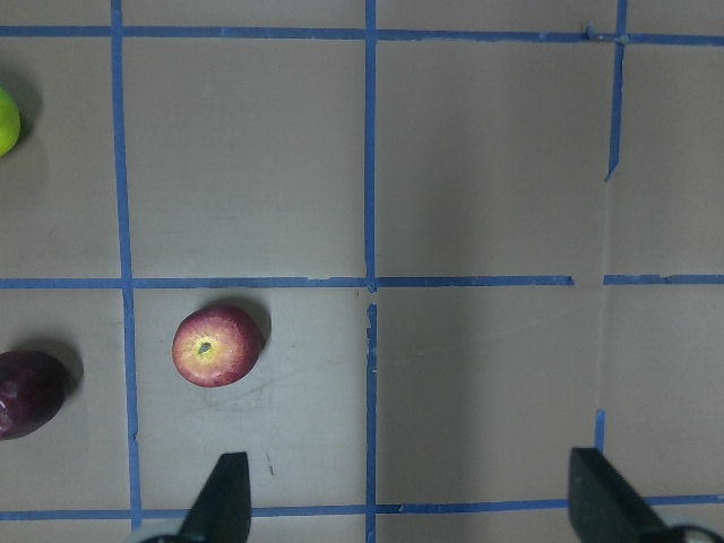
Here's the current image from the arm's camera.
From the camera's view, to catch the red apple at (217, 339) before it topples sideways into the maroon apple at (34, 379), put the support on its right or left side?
left
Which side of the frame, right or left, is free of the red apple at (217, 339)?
right
